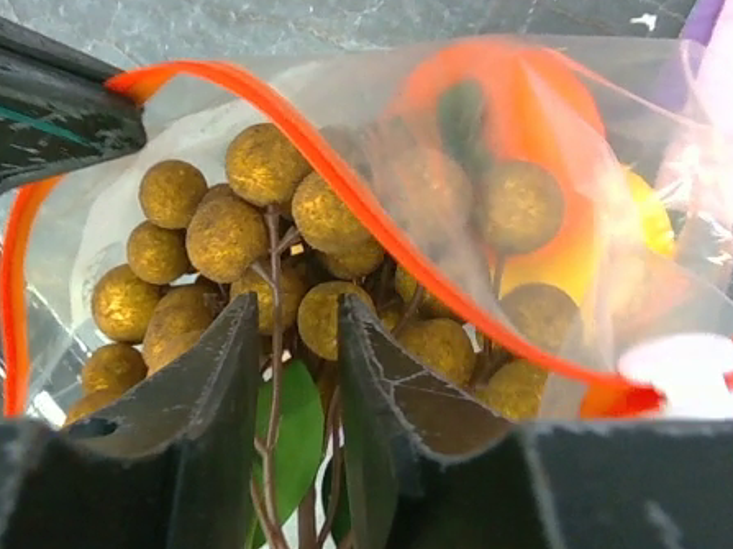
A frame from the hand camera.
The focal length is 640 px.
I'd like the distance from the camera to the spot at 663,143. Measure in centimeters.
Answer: about 29.8 cm
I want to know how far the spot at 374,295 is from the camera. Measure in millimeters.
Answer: about 177 mm
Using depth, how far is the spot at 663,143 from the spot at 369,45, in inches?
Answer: about 5.9 in
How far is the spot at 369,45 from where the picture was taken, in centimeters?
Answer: about 33.3 cm
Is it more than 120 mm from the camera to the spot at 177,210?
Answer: yes
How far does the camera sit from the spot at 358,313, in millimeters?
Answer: about 130 mm
